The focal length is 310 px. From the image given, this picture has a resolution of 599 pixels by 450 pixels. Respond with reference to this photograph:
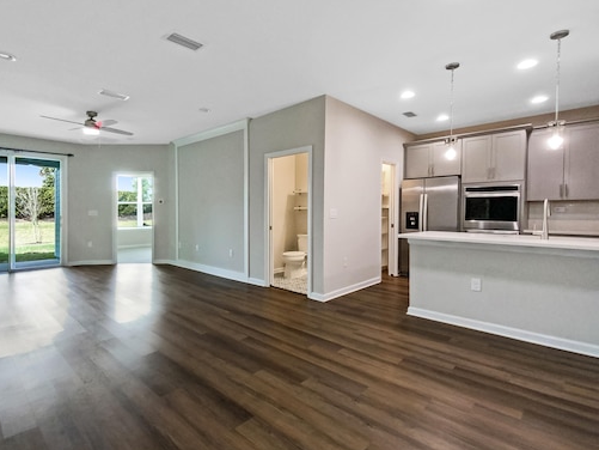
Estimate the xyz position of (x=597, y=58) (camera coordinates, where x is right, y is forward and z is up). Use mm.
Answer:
(2944, 3353, 1676)

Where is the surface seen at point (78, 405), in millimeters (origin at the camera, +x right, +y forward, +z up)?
(-1428, 1944, -1152)

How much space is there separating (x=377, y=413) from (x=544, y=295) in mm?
2177

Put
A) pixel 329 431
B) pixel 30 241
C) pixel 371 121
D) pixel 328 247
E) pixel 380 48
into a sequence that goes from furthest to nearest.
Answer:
pixel 30 241 → pixel 371 121 → pixel 328 247 → pixel 380 48 → pixel 329 431

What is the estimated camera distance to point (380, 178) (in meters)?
5.52

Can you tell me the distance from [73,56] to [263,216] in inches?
123

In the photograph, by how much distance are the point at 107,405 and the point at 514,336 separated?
357 cm

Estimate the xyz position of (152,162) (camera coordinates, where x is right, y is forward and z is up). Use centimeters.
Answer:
(-351, 715, 150)

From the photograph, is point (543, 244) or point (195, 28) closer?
point (195, 28)

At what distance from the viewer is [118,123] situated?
5.35 m

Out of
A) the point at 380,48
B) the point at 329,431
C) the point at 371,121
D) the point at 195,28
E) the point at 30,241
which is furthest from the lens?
the point at 30,241

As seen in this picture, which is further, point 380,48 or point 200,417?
point 380,48

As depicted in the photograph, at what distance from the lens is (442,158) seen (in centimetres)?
587

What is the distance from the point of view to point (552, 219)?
17.7ft

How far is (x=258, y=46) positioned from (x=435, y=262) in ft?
9.79

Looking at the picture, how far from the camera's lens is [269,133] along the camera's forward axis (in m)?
4.92

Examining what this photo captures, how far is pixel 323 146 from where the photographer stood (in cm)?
423

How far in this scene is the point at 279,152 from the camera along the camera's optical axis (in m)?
4.78

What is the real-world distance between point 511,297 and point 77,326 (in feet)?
14.6

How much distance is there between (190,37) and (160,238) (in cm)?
552

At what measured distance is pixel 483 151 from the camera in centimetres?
550

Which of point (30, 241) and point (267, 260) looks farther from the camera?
point (30, 241)

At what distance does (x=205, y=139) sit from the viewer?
20.1 feet
